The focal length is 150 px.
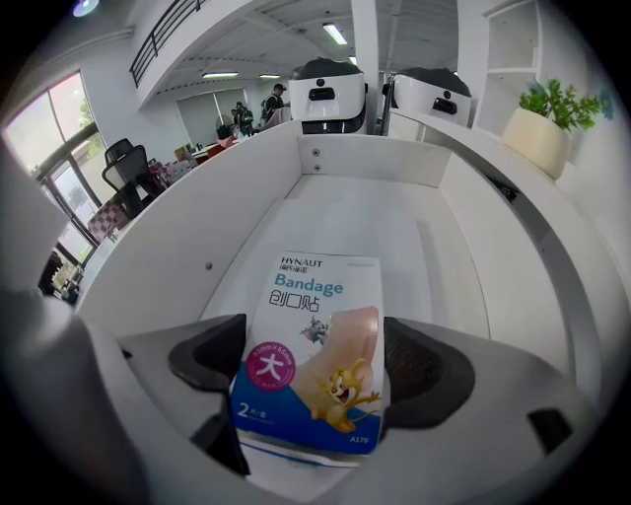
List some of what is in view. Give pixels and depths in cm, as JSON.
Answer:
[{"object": "white-and-blue bandage box", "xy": [314, 335], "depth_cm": 7.7}]

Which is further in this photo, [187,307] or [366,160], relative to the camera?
[366,160]

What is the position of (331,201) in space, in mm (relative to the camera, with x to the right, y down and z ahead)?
(27, -72, 226)

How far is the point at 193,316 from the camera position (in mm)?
108

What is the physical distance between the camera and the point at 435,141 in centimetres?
19.2

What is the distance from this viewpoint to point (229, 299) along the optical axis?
12.4 cm

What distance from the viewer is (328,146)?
0.817 feet

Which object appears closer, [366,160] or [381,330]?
[381,330]

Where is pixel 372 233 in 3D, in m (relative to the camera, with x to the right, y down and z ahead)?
(0.065, -0.017, 0.161)

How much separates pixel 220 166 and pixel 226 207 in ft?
0.133

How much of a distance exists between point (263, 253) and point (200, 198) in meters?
0.081

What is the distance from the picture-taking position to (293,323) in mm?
83

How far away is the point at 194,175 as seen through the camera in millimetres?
94

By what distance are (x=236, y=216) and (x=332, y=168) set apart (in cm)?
21.7

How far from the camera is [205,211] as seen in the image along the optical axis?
0.113 metres

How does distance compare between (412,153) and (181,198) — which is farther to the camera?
(412,153)

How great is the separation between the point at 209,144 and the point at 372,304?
6671 millimetres

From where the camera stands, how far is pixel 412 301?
0.107m
